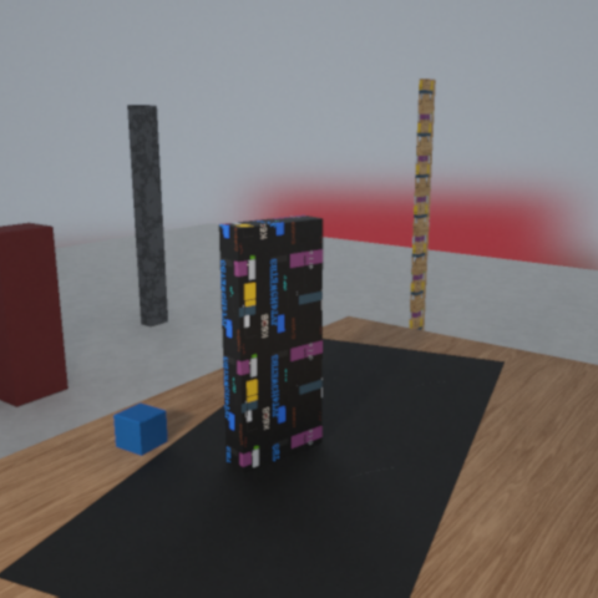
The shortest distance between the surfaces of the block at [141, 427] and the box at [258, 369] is 8.4 cm.
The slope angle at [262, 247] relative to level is 90°.
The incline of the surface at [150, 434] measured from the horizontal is 90°.
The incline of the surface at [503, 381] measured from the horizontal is 0°.
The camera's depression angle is 15°.
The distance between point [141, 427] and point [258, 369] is 14.9 cm.
